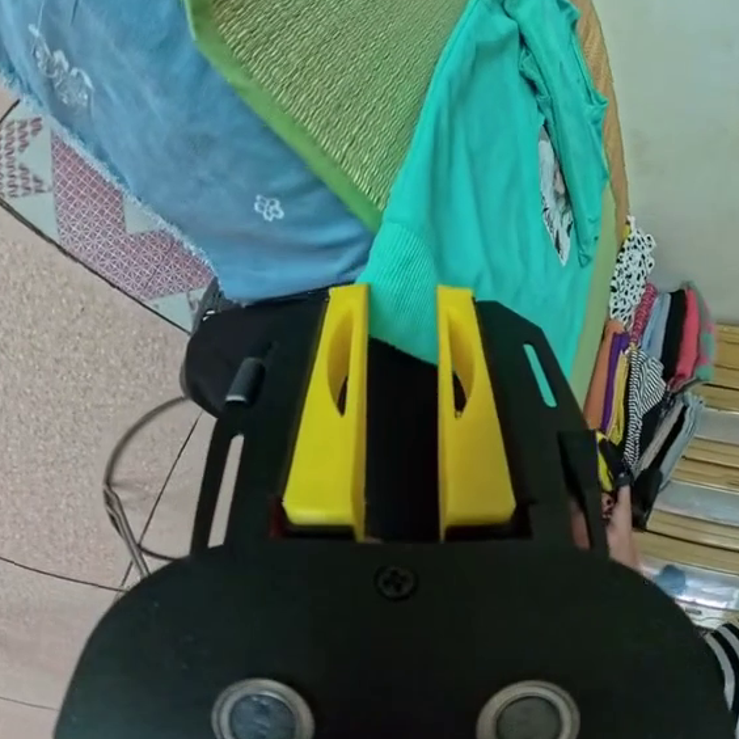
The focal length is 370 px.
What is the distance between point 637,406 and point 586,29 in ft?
3.49

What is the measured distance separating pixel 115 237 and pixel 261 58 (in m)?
0.61

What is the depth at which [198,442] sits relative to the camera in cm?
85.4

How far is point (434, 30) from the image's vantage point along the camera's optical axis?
0.23 m

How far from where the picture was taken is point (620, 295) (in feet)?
3.41

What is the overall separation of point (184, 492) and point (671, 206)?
1885 mm

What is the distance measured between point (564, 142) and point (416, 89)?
1.153ft

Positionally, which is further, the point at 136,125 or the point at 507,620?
the point at 136,125

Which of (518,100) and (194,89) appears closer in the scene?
(194,89)

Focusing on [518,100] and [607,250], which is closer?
[518,100]

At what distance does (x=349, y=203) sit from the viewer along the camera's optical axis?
21.7cm

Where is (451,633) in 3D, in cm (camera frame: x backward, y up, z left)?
(-4.7, -4.0, -1.1)

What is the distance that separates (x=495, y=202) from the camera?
34.4 centimetres

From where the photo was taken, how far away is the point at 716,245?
3.411ft

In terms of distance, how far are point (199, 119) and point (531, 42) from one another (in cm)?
43.8

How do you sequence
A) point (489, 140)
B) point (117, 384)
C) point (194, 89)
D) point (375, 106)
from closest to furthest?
point (194, 89), point (375, 106), point (489, 140), point (117, 384)

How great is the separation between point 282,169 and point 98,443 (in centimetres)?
76.1

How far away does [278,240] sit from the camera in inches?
11.14

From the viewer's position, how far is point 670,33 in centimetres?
49.2

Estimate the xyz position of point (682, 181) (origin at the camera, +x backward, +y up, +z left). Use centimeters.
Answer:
(-90.5, 63.2, -113.4)

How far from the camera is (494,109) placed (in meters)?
0.31

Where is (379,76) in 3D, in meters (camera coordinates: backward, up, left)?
(-0.208, 0.206, -0.003)

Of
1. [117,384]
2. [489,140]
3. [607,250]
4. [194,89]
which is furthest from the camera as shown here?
[607,250]
